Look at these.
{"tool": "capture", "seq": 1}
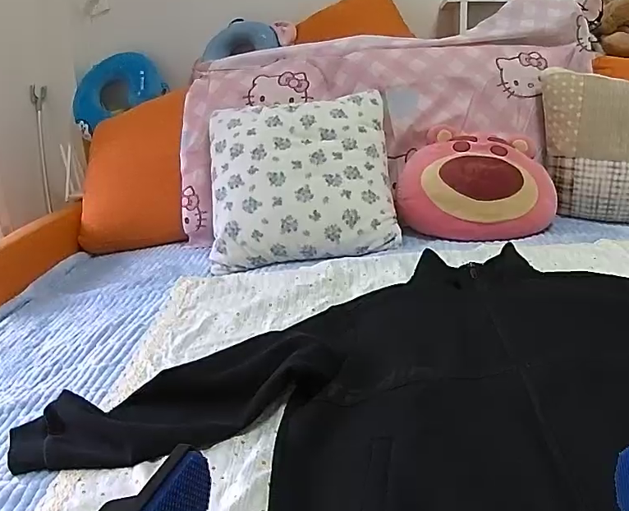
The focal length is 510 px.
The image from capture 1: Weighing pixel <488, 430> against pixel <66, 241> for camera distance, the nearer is pixel <488, 430>.
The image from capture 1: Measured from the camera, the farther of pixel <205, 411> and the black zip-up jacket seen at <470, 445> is pixel <205, 411>.
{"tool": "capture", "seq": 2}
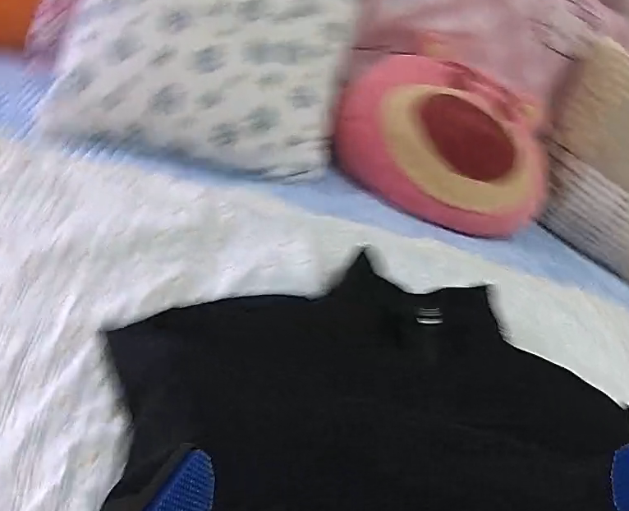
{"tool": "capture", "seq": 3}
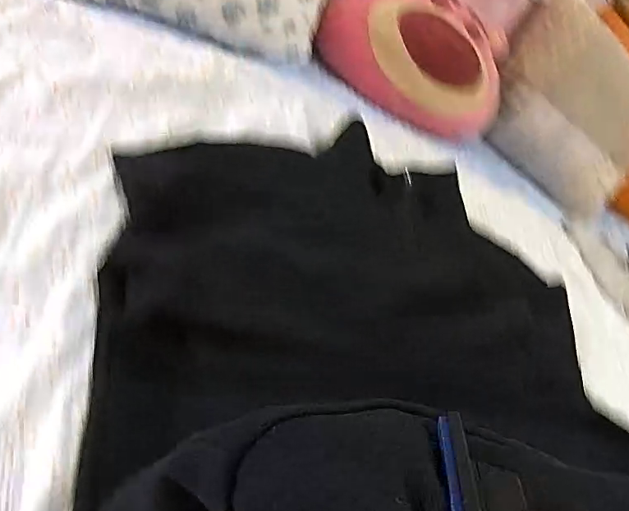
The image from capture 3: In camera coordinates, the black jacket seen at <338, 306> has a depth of 380 mm.
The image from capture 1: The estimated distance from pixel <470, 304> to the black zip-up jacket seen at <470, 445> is 287 mm.
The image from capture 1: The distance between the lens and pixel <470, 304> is 679 mm.
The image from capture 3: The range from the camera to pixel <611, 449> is 429 mm.
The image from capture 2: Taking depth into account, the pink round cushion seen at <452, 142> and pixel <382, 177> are 111 mm apart.
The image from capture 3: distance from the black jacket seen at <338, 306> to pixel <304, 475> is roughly 285 mm
